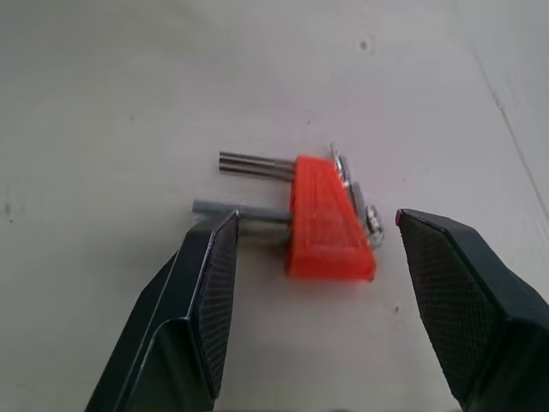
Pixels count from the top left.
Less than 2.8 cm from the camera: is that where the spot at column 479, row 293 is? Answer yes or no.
No.
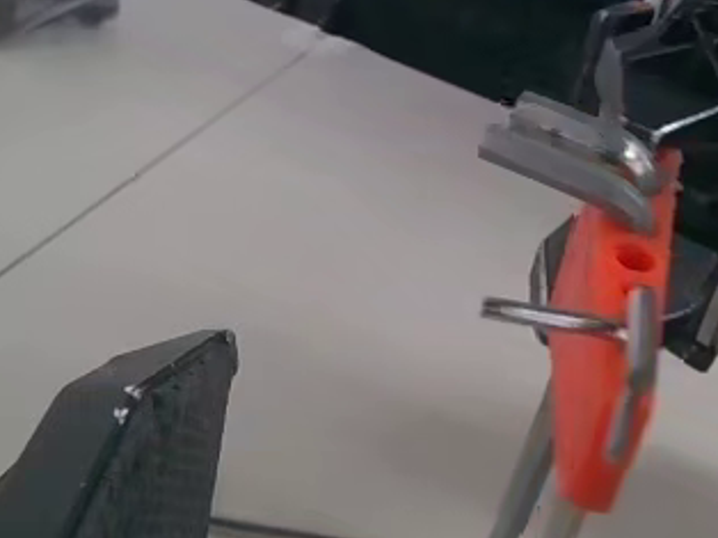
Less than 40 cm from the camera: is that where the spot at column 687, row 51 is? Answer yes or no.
Yes.
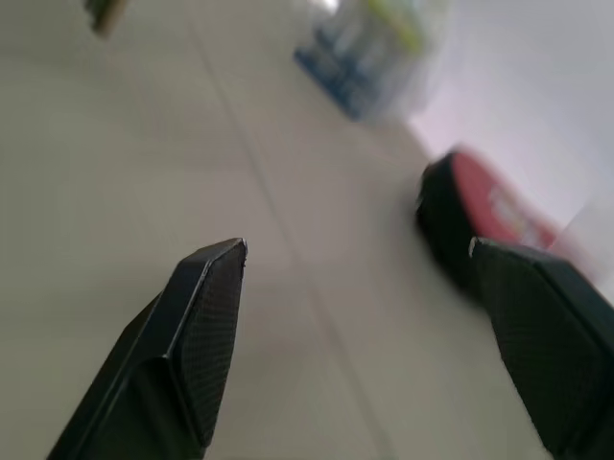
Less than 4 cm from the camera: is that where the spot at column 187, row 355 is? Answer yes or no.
No.
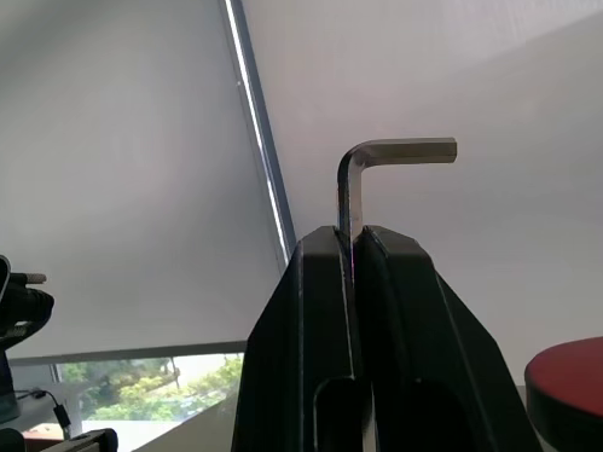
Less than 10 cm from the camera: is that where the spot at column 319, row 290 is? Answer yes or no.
Yes.
